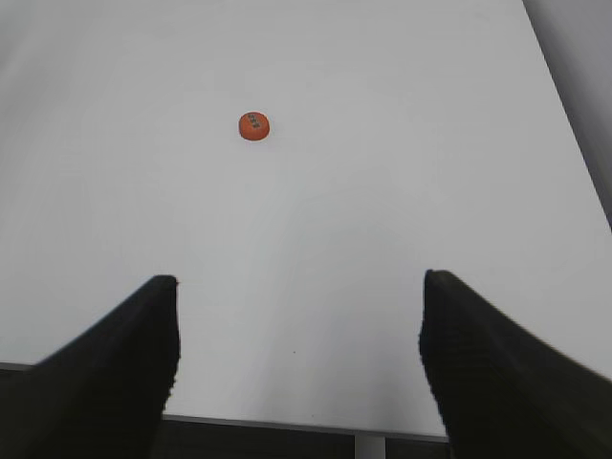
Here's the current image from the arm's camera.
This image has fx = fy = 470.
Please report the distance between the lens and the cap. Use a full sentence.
The cap appears at a camera distance of 456 mm.
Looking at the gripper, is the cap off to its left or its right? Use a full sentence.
The lateral correction needed for the cap is to the left.
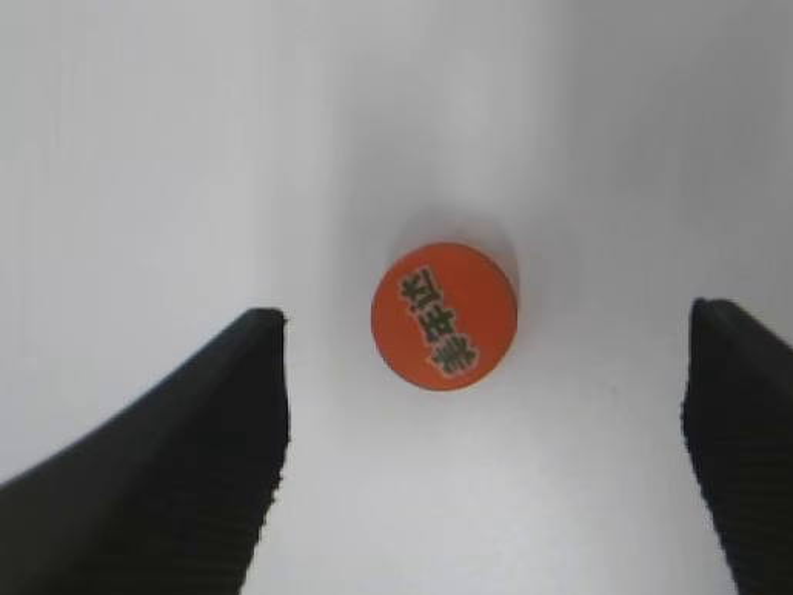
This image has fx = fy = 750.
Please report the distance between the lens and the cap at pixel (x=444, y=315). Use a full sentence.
The cap at pixel (x=444, y=315) appears at a camera distance of 145 mm.
